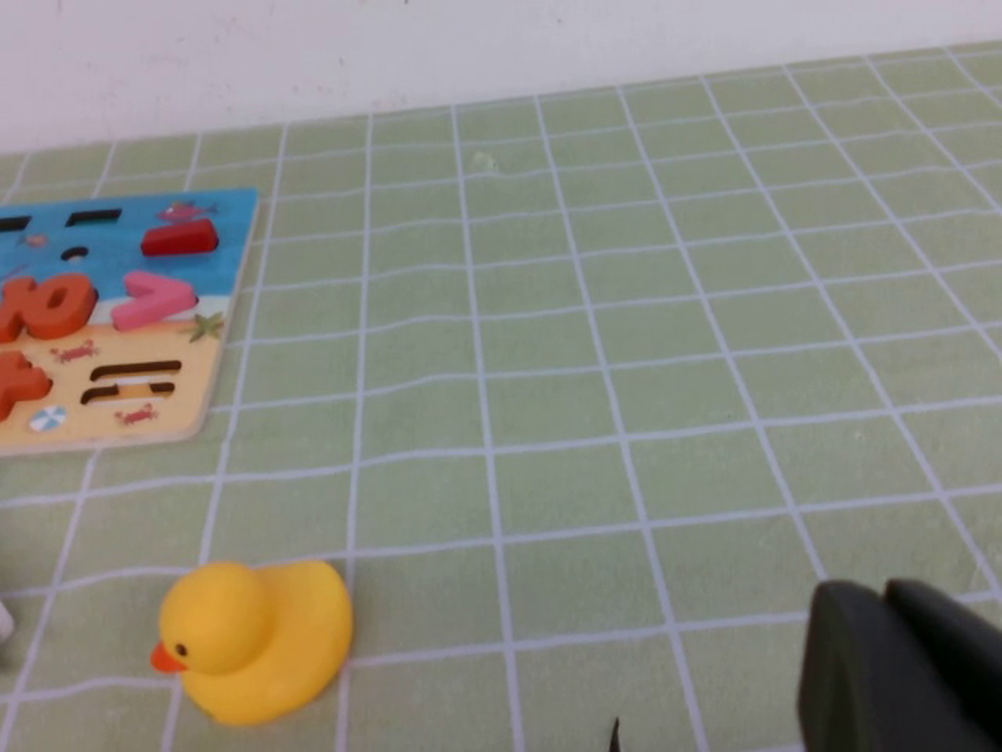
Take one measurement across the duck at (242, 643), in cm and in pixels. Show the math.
Real size ≈ 5.8 cm
Edge pixels: (158, 643), (349, 643)
Apparent size = 349 - 158 = 191 px
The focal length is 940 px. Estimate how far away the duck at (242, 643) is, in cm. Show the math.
Depth = focal length · real size / apparent size = 940 · 5.8 / 191 = 28.5 cm
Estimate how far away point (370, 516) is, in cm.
35.6
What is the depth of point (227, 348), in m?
0.431
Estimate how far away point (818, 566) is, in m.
0.332
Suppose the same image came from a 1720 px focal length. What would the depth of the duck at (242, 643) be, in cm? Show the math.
Depth = focal length · real size / apparent size = 1720 · 5.8 / 191 = 52.2 cm
